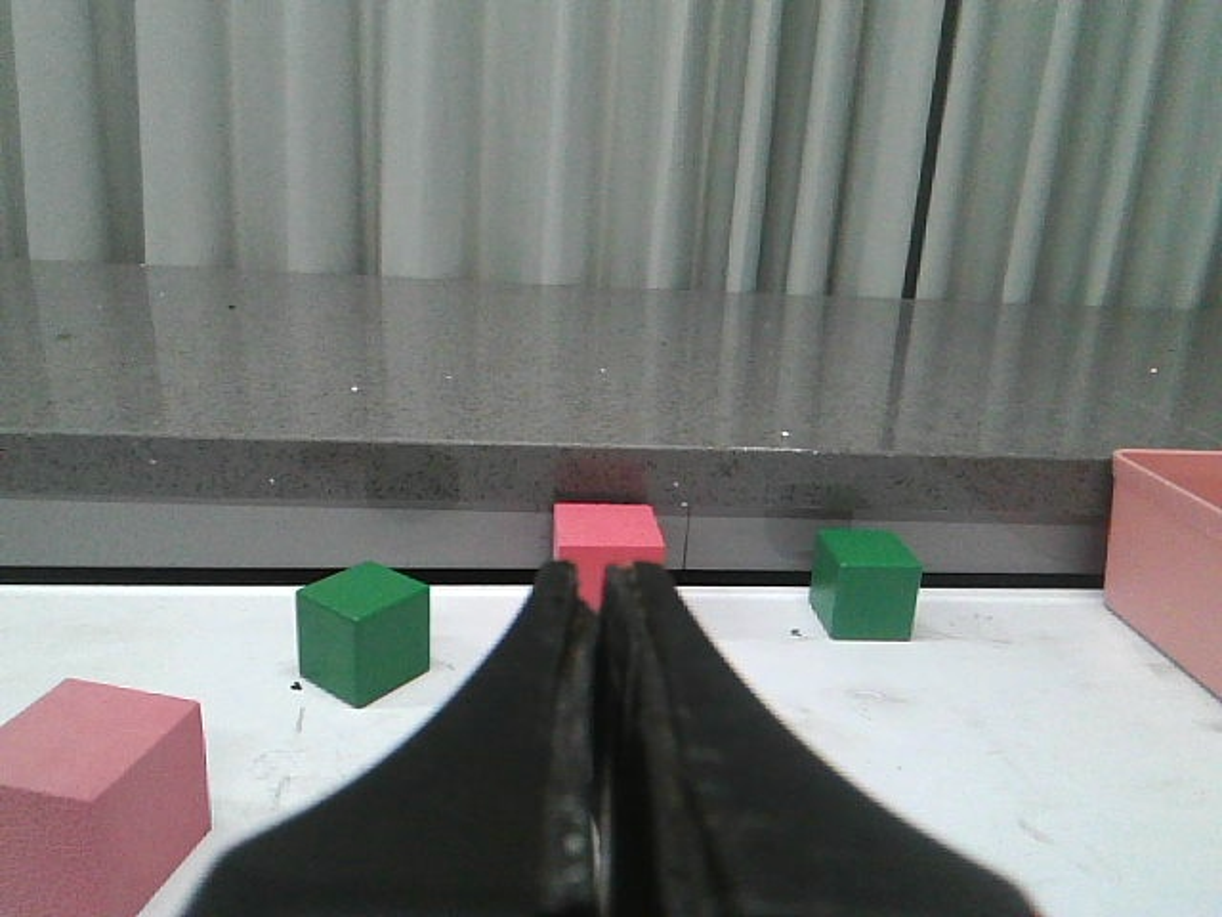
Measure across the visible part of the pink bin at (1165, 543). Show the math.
Real size: about 12.6 cm
Edges: (1163, 451), (1163, 650)
Apparent size = 650 - 451 = 199 px
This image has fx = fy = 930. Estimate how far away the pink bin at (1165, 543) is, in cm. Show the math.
Depth = focal length * real size / apparent size = 930 * 12.6 / 199 = 58.9 cm
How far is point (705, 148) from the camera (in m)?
1.17
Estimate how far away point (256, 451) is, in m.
0.56
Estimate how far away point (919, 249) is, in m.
1.23
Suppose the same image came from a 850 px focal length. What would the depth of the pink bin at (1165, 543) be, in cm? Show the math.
Depth = focal length * real size / apparent size = 850 * 12.6 / 199 = 53.8 cm
